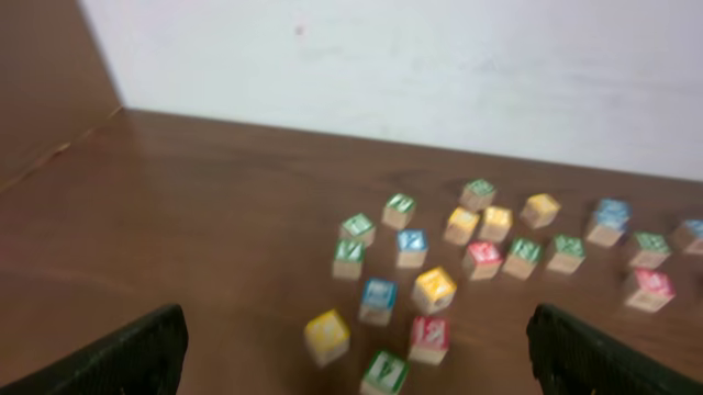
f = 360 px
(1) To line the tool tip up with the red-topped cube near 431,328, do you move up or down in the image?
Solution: Direction: down.
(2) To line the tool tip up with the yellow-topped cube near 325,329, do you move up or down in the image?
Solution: Direction: down.
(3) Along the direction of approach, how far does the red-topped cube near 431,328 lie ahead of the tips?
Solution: 6.8 in more.
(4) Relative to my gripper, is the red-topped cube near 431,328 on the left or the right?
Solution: For the red-topped cube near 431,328, it's right.
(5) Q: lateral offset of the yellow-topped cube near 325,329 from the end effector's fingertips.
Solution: About 1.0 in left.
